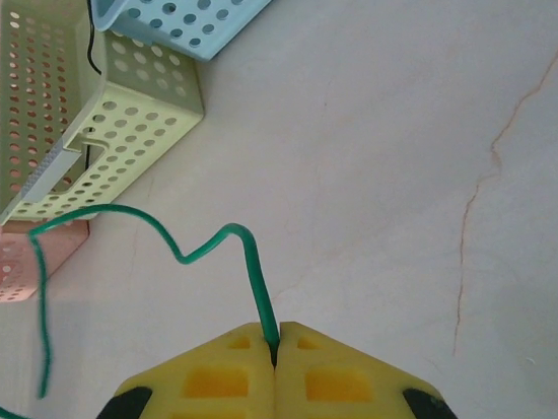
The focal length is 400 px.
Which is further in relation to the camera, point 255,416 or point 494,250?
point 494,250

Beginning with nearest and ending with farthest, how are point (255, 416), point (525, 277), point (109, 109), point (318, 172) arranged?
point (255, 416)
point (525, 277)
point (318, 172)
point (109, 109)

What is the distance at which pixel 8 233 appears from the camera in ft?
1.12

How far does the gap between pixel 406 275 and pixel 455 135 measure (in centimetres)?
6.5

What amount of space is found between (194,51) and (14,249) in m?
0.25

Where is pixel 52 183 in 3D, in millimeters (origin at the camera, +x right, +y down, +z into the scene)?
(-168, -20, 290)

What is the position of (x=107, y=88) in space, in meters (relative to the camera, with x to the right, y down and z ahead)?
(-0.101, -0.071, 0.229)

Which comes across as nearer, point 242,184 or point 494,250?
point 494,250

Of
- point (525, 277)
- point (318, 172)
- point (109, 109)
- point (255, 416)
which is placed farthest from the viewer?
point (109, 109)

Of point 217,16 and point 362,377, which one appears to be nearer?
point 362,377

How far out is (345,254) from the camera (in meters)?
0.20

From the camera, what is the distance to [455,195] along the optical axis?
17.0 centimetres

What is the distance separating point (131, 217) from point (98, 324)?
0.11 m

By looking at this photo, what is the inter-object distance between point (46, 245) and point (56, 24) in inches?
10.91

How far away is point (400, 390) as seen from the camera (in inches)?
2.54

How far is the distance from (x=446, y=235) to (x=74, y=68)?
0.47 meters

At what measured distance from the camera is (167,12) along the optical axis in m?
0.23

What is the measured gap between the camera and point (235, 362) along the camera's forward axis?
73 millimetres

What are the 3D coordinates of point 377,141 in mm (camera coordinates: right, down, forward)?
(49, -34, 198)

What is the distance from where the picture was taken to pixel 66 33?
0.48m

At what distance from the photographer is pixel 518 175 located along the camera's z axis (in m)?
0.15

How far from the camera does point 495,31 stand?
16.6cm

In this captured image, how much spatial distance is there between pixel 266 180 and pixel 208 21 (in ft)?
0.36
